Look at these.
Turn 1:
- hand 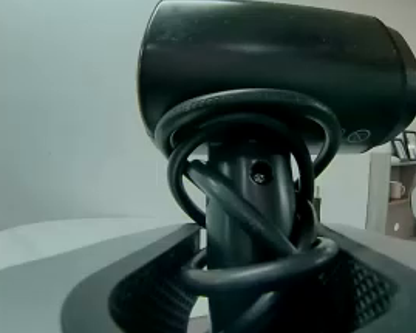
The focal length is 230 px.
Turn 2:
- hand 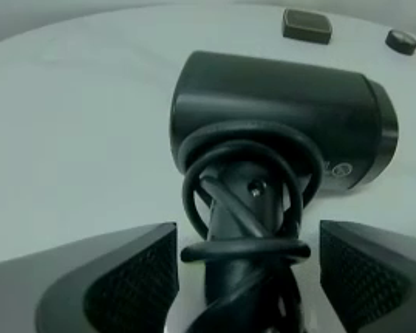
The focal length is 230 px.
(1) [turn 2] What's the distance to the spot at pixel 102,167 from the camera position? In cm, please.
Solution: 17.4
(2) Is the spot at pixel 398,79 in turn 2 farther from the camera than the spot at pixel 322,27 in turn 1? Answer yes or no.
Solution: Yes
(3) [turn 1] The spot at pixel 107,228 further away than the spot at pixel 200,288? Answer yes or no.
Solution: Yes
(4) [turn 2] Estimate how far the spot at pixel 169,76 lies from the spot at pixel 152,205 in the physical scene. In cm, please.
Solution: 12.7
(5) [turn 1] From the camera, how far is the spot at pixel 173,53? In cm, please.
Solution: 8.8
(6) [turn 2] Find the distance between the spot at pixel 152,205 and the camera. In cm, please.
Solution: 16.0
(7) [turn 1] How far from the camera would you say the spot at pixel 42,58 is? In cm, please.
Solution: 79.9
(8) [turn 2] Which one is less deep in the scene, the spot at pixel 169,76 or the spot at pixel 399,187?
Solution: spot at pixel 399,187
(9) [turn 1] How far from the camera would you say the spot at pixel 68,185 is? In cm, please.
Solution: 88.3
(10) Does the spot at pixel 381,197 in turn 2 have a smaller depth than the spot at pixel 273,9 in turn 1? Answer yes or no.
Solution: No
